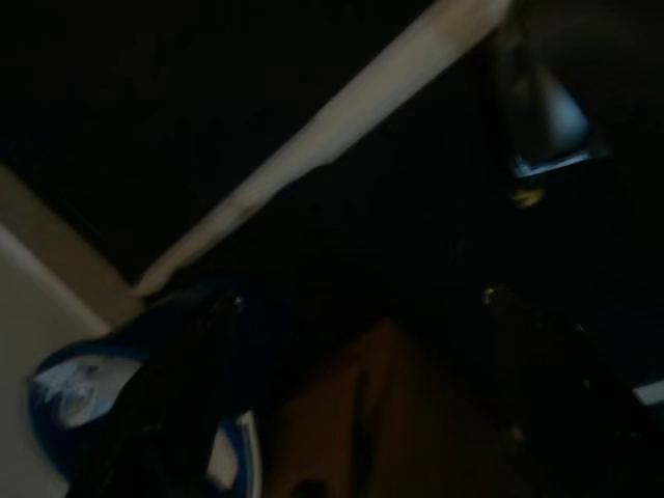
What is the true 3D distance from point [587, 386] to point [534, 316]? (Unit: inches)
0.8
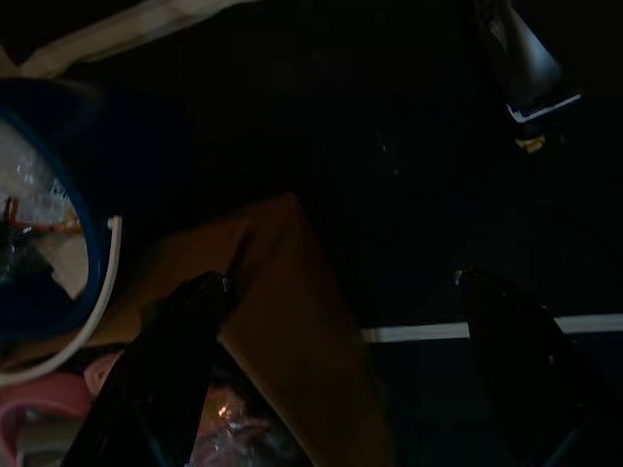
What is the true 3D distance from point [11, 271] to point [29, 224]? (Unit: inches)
2.3
